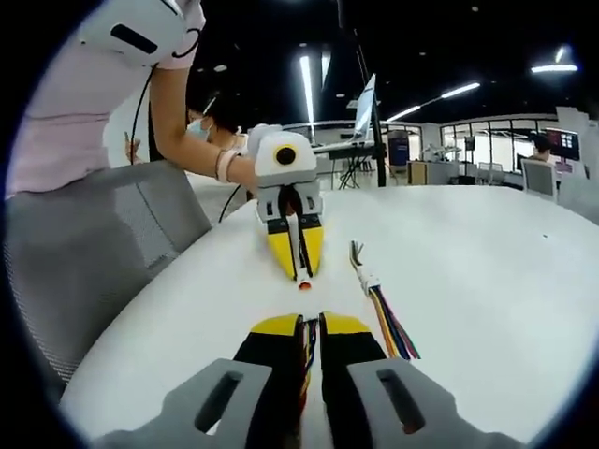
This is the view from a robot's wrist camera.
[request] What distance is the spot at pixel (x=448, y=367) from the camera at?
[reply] 0.066 meters.
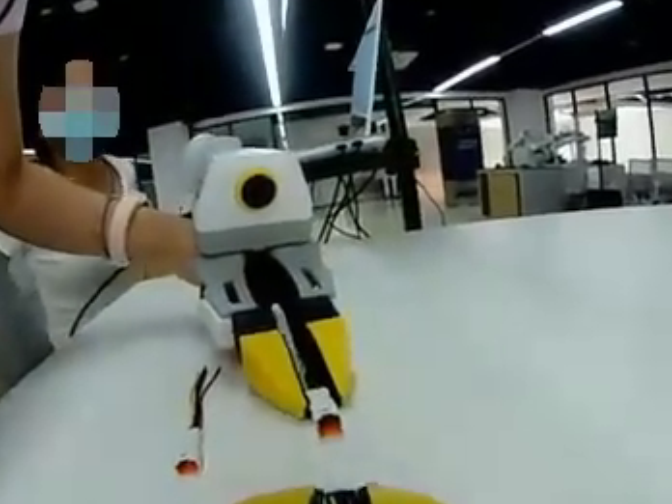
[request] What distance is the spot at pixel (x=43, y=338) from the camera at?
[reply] 0.322 meters.
